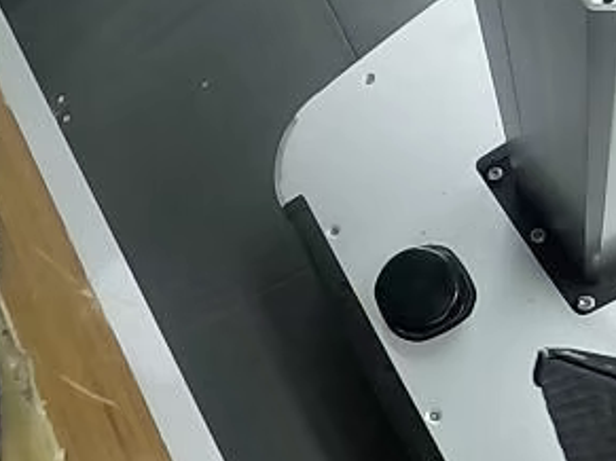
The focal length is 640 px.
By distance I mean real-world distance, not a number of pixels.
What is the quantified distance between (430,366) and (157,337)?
0.479 meters

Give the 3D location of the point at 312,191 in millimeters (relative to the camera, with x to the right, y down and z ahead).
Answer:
(3, -38, 666)

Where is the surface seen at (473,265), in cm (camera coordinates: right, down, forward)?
(14.5, 3.3, 58.8)

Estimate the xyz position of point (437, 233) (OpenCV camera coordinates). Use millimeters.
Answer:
(117, 5, 607)

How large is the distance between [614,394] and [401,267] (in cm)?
52.2

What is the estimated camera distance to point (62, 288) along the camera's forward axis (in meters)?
0.105

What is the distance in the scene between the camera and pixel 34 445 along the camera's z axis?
0.080m

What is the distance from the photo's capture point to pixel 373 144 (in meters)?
0.661

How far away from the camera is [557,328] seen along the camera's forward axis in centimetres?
54.8

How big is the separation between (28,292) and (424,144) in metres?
0.574

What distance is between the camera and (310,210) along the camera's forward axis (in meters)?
0.659

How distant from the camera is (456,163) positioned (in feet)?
2.047

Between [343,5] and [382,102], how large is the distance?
0.379 meters

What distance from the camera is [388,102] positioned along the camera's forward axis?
67.3cm

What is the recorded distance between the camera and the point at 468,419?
1.790ft

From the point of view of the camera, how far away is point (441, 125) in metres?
0.642

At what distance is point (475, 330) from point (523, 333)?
0.039 meters
